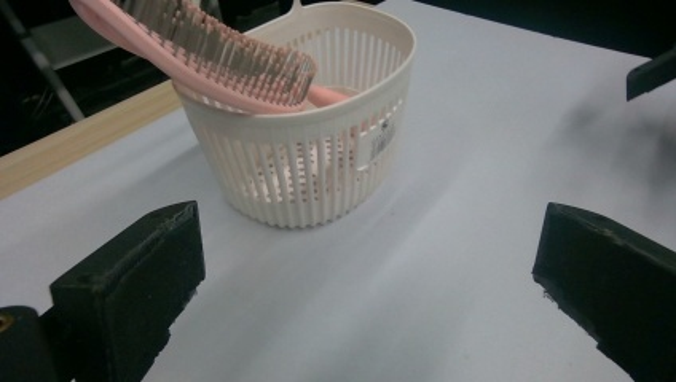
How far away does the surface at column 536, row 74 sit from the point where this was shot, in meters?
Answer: Roughly 0.389 m from the viewpoint.
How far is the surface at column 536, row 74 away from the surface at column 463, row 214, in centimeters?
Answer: 24.0 cm or so.
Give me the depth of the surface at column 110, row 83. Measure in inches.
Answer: It's 65.1 in away.
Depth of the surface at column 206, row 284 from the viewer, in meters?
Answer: 0.219 m.
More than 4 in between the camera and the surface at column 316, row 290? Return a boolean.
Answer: True
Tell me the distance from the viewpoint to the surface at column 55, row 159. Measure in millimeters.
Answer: Close to 328 mm.
